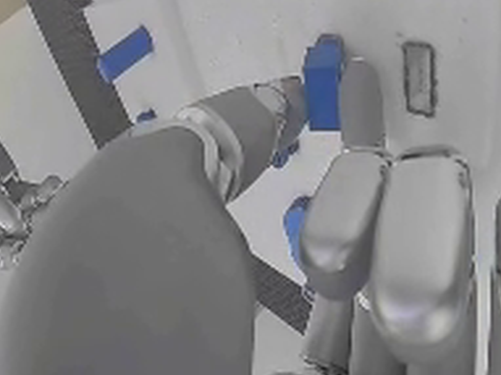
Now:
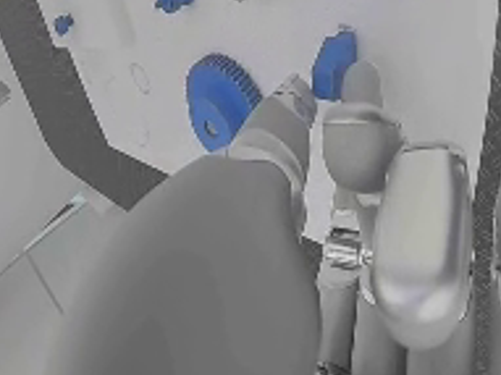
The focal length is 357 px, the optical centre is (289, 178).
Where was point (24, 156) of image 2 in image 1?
[78, 163]
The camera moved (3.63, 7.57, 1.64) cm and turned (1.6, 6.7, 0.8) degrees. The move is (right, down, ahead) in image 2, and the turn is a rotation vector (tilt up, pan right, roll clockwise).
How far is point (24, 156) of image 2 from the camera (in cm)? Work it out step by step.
Same point in image 1: (78, 163)
Lens distortion: too large to triangulate
Depth by eye ≈ 129.8 cm
